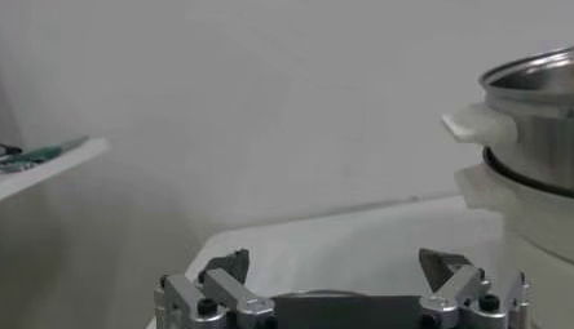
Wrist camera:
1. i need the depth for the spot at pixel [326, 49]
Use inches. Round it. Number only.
26
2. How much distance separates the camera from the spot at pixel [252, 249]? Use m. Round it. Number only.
0.66
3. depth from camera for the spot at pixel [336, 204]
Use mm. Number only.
722
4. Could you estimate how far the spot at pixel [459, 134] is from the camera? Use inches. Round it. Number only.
13
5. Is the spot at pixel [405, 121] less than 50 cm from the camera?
no
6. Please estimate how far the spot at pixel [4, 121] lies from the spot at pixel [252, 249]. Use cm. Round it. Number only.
51
